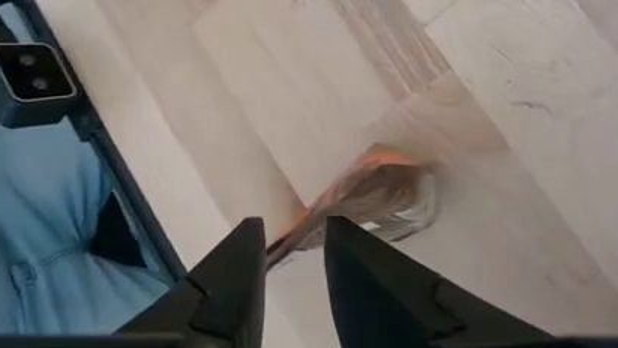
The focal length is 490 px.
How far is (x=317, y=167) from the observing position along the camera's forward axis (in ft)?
0.789

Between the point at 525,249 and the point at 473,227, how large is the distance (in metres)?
0.021

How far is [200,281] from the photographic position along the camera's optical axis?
2.85 inches

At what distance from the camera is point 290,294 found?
0.259 m

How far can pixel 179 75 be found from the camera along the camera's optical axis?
0.867 feet

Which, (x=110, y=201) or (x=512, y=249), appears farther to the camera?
(x=110, y=201)

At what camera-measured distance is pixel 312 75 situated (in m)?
0.233

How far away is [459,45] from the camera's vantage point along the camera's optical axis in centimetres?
20.5

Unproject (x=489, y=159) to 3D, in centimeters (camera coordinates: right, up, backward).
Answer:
(7.3, 0.6, -20.9)

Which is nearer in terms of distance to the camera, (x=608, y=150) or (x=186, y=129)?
(x=608, y=150)

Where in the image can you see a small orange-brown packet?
(372,186)

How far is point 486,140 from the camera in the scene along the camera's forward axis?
208mm

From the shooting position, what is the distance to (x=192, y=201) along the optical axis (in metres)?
0.275

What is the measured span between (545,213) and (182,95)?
0.185 meters

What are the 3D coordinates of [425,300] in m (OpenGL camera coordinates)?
(0.016, -0.017, -0.070)

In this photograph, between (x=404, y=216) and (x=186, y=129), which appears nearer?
(x=404, y=216)

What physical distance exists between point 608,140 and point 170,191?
0.212 metres

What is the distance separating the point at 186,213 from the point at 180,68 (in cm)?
8.4
